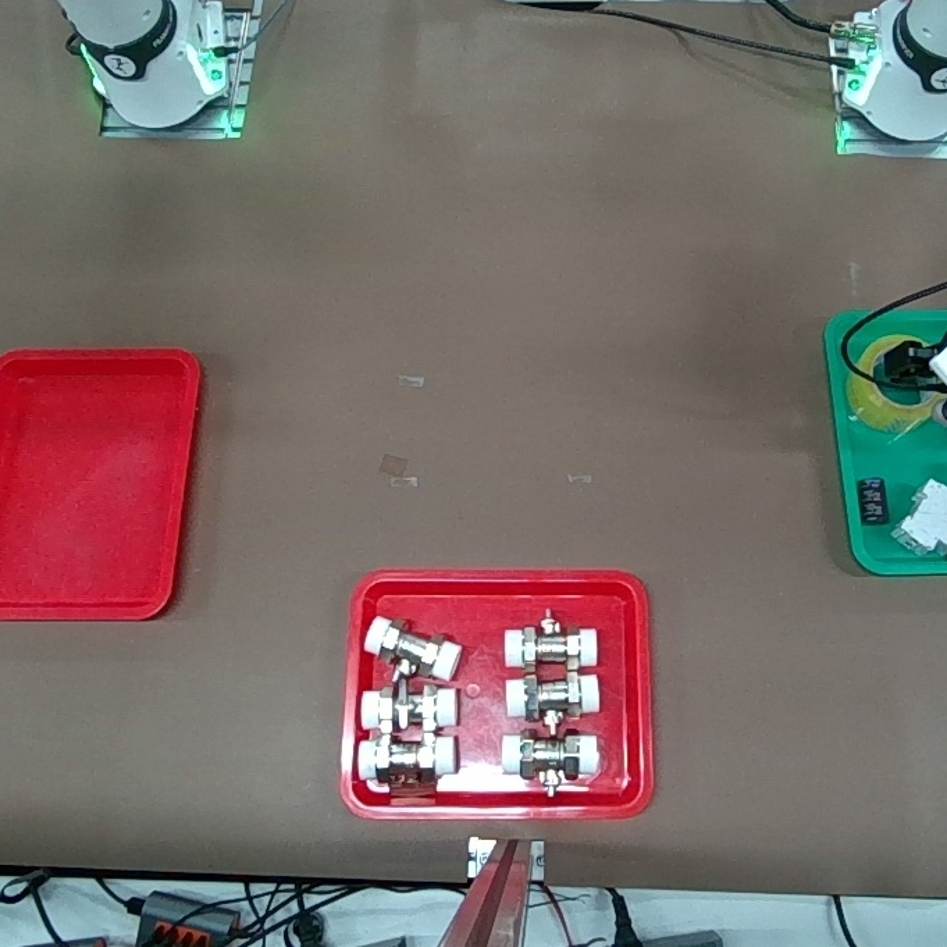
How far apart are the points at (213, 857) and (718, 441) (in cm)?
73.8
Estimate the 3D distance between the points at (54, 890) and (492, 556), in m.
0.59
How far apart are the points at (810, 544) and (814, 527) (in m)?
0.02
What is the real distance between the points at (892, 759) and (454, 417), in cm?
63.7
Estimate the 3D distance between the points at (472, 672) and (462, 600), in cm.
8.3
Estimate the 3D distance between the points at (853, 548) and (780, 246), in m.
0.42
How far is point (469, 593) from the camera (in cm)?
105.3
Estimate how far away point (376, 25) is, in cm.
132.6
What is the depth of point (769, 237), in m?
1.21
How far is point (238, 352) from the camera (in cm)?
116.1
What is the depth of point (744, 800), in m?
0.99
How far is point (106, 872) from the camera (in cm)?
97.7
